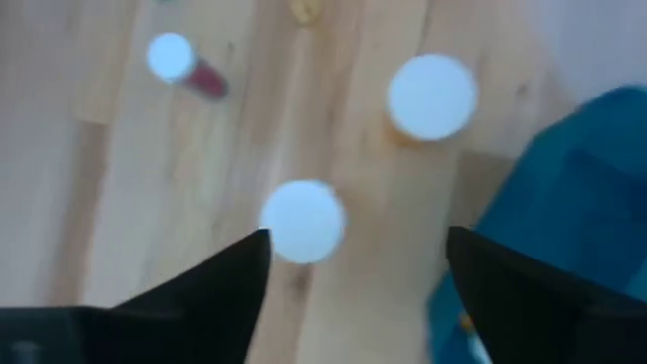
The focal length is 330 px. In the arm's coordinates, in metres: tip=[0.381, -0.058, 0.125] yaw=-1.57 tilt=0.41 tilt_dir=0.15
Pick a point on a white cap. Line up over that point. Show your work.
White cap: pixel (302, 219)
Going straight down, the gripper lands at: (352, 220)
Error right in the picture ≈ -0.027 m
Error up in the picture ≈ 0.004 m
Picture right, in the arm's axes = (cos(yaw), sin(yaw)) = (cos(-1.57), sin(-1.57)) = (0.001, -1.000)
Picture up, in the arm's axes = (-sin(yaw), cos(yaw)) = (1.000, 0.001)
Move = error right * picture right + error up * picture up = -0.027 * (0.001, -1.000) + 0.004 * (1.000, 0.001) = (0.004, 0.027) m
New position = tip + move = (0.381, -0.058) + (0.004, 0.027) = (0.385, -0.031) m
Length of the move = sqrt(0.004^2 + 0.027^2) = 0.027 m
Lined up already (within 0.02 m)? 0.027 >= 0.02, so no
